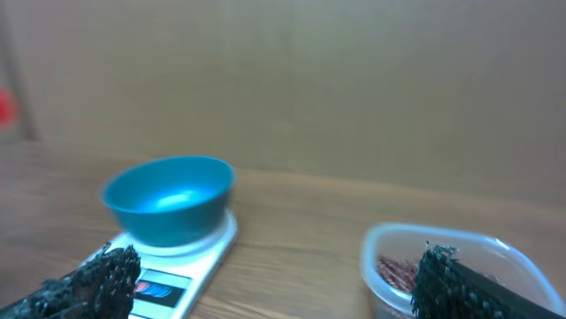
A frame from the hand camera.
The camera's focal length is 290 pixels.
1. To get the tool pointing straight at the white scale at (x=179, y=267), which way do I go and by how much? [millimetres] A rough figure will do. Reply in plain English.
Pointing the fingers straight at the white scale at (x=179, y=267) calls for a shift of 123 mm to the left and 193 mm down.
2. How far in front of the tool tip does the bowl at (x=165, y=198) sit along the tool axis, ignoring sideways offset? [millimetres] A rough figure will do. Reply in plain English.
Only counting the approach direction, the bowl at (x=165, y=198) is forward of the fingertip plane by 310 mm.
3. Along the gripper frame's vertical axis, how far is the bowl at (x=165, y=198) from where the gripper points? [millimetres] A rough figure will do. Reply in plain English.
In gripper coordinates, the vertical correction needed to align with the bowl at (x=165, y=198) is 175 mm down.
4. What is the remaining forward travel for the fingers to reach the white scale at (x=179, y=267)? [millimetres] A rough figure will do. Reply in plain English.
Projected onto the approach axis, the distance from the fingertips to the white scale at (x=179, y=267) comes to 188 mm.
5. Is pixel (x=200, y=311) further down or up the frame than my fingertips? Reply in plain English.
In the frame, pixel (x=200, y=311) appears further down.
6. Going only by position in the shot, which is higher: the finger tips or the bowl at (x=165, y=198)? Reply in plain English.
The bowl at (x=165, y=198) is higher in the shot.
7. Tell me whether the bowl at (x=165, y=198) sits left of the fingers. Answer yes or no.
yes
